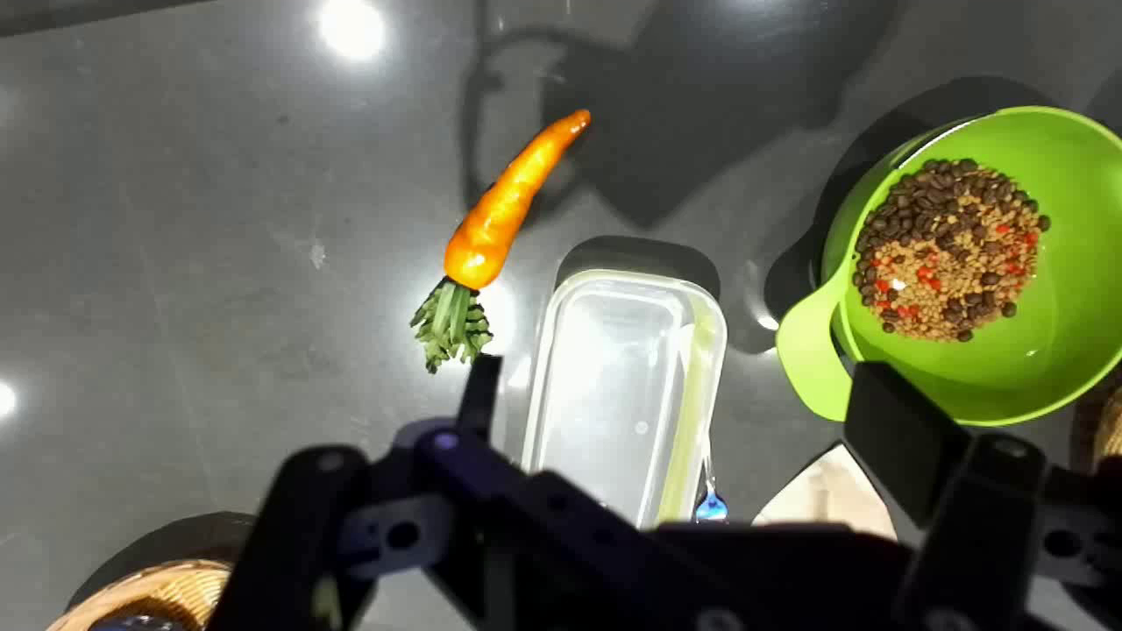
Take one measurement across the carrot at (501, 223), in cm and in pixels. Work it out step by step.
Actual size ≈ 19.2 cm
Endpoints: (431, 373), (548, 126)
Apparent size = √((548 − 431)² + (373 − 126)²) = 273 px
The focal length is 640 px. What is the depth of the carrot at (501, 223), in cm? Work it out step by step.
Depth = focal length × actual size / apparent size = 640 × 19.2 / 273 = 45.0 cm
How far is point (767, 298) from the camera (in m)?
0.47
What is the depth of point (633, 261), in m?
0.46
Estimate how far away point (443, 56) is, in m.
0.42
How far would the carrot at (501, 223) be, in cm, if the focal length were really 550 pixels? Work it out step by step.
Depth = focal length × actual size / apparent size = 550 × 19.2 / 273 = 38.7 cm
